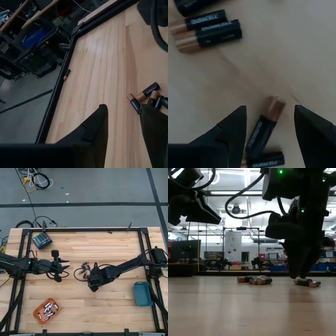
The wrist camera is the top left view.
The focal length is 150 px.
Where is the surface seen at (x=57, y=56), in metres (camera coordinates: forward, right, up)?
(2.648, -0.430, 0.468)

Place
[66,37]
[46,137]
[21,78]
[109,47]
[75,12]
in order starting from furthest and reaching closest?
[21,78] > [75,12] > [66,37] > [109,47] > [46,137]

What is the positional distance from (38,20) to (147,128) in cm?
357.7

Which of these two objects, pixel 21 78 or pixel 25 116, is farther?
pixel 21 78

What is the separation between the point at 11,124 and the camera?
2.83 m

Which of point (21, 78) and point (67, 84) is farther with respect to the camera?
point (21, 78)

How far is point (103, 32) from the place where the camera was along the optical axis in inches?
22.17

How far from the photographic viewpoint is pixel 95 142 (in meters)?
0.06

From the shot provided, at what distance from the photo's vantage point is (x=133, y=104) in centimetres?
27.9

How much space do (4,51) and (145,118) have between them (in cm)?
408.6

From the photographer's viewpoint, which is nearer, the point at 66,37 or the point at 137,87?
the point at 137,87

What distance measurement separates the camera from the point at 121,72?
37.1 cm

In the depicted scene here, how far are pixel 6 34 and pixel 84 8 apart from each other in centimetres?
165.8

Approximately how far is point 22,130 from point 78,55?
220.1cm

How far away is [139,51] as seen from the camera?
36.6cm

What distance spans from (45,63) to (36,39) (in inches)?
22.17

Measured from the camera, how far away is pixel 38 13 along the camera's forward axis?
2.92m

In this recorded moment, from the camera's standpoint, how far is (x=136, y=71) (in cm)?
33.7

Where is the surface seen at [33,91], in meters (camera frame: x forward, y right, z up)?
(3.058, -0.955, -0.139)

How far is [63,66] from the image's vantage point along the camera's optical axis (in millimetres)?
585

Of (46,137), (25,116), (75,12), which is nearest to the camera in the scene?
(46,137)

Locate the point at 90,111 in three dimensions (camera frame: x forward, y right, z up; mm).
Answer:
(371, 17, -67)

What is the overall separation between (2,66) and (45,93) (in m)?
1.86
